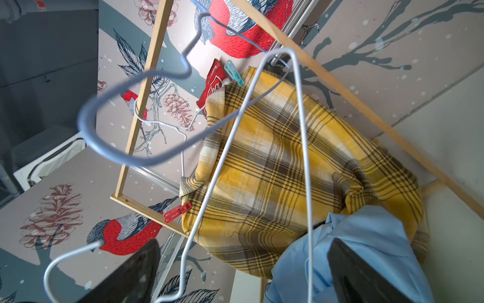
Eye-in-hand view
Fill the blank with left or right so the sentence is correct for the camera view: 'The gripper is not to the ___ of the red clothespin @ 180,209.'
left
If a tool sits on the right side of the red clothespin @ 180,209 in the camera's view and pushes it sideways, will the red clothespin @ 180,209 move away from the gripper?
yes
